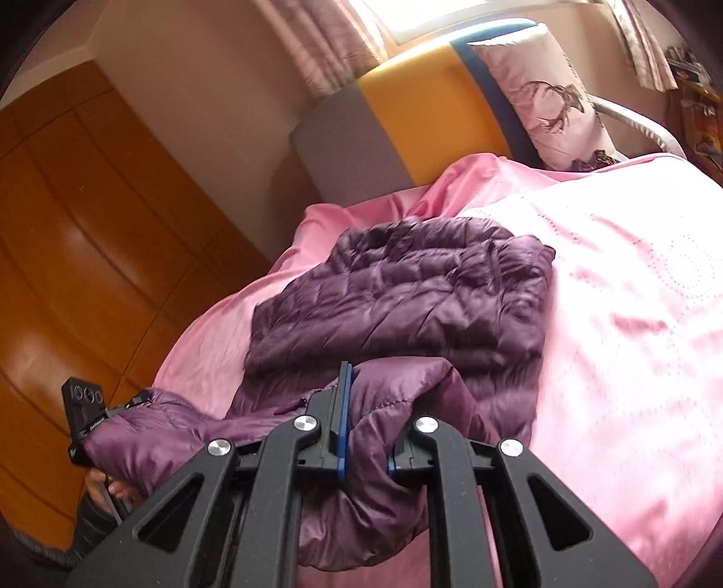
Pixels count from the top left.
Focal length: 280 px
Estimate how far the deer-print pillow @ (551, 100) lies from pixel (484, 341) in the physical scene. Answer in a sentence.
In the real scene, pixel (484, 341) and the deer-print pillow @ (551, 100) are separated by 33.1 inches, point to point.
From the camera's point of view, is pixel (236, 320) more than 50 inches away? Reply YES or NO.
NO
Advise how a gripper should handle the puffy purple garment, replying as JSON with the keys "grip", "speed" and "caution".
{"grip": "gentle but secure pinch on the fabric", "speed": "slow", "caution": "avoid snagging or tearing the thin quilted fabric"}
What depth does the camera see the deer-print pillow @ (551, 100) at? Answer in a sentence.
The camera is separated from the deer-print pillow @ (551, 100) by 20.4 inches.
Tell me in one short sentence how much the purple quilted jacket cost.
I can't tell what the jacket cost from a photo.
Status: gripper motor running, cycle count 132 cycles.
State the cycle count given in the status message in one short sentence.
The cycle count is 132 cycles.
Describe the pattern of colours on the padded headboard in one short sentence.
It has broad blocks of grey, yellow and blue.
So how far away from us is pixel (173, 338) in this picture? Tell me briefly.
Pixel (173, 338) lies at roughly 45.5 inches from the camera.
